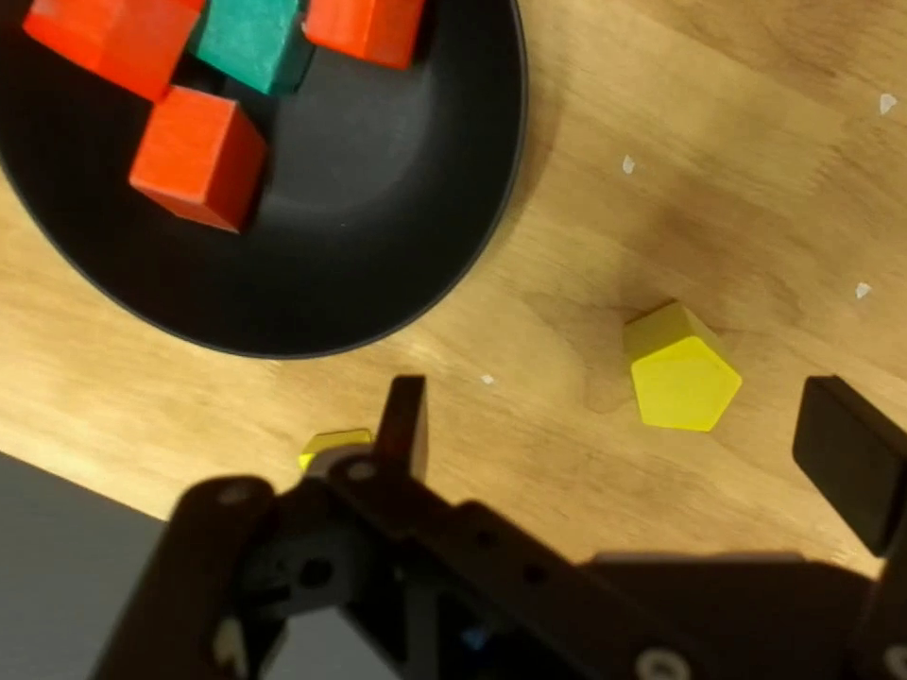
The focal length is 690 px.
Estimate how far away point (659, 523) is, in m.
0.32
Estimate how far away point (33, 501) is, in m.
0.36
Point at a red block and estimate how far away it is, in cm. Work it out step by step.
Position in the image: (200, 159)
Edges: (141, 138), (259, 176)
Size in pixels = √((259 - 141)² + (176 - 138)²) = 124 px
True size ≈ 4.3 cm
Depth = focal length × true size / size in pixels = 690 × 4.3 / 124 = 23.9 cm
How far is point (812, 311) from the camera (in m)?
0.28
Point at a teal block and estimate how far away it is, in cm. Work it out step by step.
Position in the image: (247, 41)
Edges: (187, 47), (314, 47)
Size in pixels = 314 - 187 = 127 px
True size ≈ 4.2 cm
Depth = focal length × true size / size in pixels = 690 × 4.2 / 127 = 22.8 cm
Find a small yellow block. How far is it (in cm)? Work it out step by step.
Position in the image: (687, 381)
Edges: (650, 314), (707, 431)
Size in pixels = √((707 - 650)² + (431 - 314)²) = 130 px
True size ≈ 5.0 cm
Depth = focal length × true size / size in pixels = 690 × 5.0 / 130 = 26.5 cm
